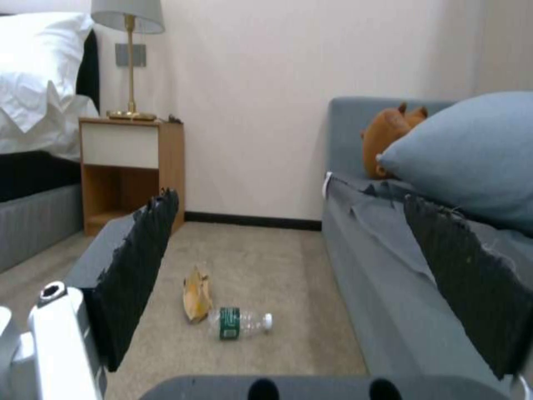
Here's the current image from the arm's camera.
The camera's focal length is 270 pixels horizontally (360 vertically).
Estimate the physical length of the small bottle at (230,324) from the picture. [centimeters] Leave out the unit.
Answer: 19.3
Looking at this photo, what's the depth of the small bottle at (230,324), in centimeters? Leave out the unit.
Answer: 74.3
